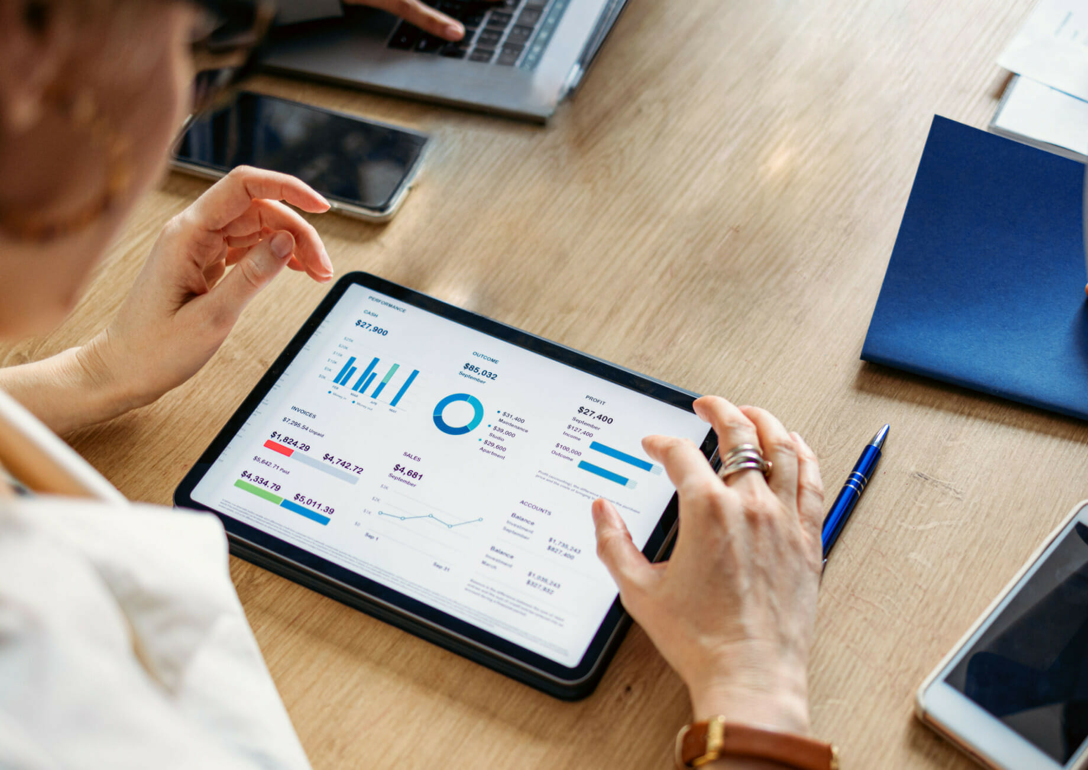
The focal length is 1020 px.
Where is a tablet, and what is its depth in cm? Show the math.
Position in the image: (448, 478)
Endpoints: (235, 417), (666, 543)
Size in the image = √((666 - 235)² + (543 - 417)²) = 449 px
Actual size ≈ 22.1 cm
Depth = focal length × actual size / size in the image = 1020 × 22.1 / 449 = 50.2 cm
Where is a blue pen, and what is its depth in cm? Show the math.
Position in the image: (852, 492)
Endpoints: (823, 565), (886, 425)
Size in the image = √((886 - 823)² + (565 - 425)²) = 154 px
Actual size ≈ 7.3 cm
Depth = focal length × actual size / size in the image = 1020 × 7.3 / 154 = 48.4 cm
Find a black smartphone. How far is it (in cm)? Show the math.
Position in the image: (307, 150)
Endpoints: (185, 128), (418, 172)
Size in the image = √((418 - 185)² + (172 - 128)²) = 237 px
Actual size ≈ 14.9 cm
Depth = focal length × actual size / size in the image = 1020 × 14.9 / 237 = 64.1 cm
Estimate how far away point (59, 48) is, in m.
0.331
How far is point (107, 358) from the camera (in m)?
0.552
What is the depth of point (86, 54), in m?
0.338
